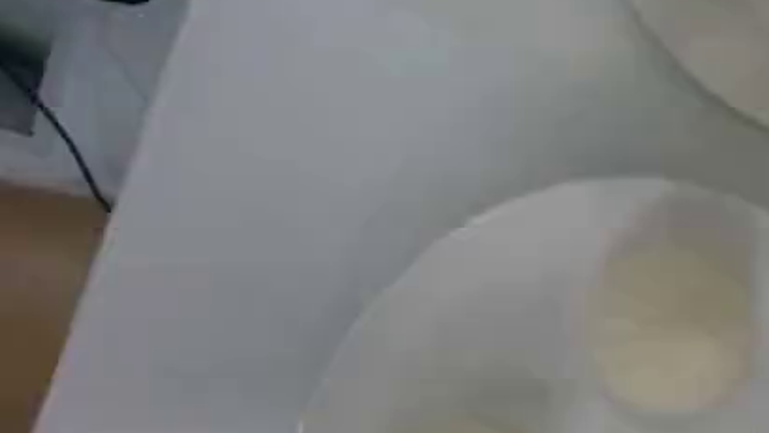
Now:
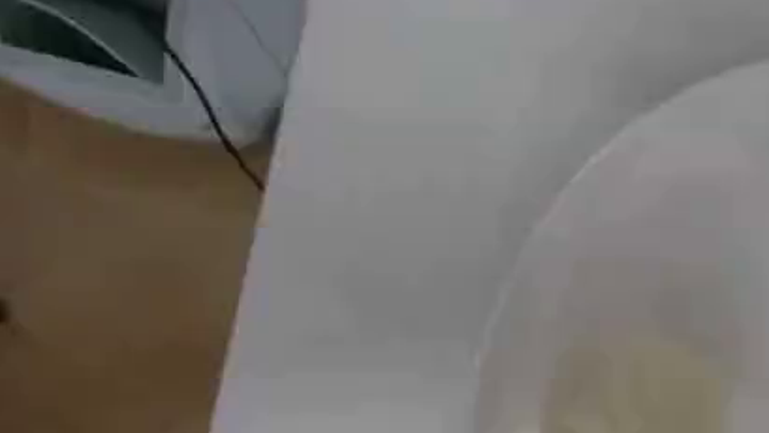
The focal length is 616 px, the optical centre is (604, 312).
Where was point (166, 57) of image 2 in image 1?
[38, 112]
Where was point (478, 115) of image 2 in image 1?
[314, 214]
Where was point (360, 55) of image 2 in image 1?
[200, 154]
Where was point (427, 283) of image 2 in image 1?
[254, 368]
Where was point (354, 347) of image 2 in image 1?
[174, 430]
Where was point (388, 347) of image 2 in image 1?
[209, 430]
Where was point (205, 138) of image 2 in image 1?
[80, 192]
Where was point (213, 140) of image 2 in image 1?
[89, 194]
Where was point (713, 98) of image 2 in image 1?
[528, 212]
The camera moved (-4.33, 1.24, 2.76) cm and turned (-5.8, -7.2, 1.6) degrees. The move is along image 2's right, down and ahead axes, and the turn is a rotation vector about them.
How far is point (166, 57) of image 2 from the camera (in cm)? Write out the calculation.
In image 1: (38, 112)
Lens distortion: too large to triangulate
Estimated depth ≈ 68.0 cm
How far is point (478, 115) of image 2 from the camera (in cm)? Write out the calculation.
In image 1: (314, 214)
Lens distortion: small
Corrected for the turn = (314, 214) rotated by (5.8, 7.2, -1.6) degrees = (396, 162)
Shift in x = 396 - 478 = -82 px
Pixels from centre = 396 - 604 = -208 px
Depth = (focal length * move right - pixels from centre * move ahead) / shift = (616 * (-4.33) - (-208) * 2.76) / (-82) = (-2667.28 - (-574.08)) / (-82) = -2093.2 / (-82) = 25.5 cm
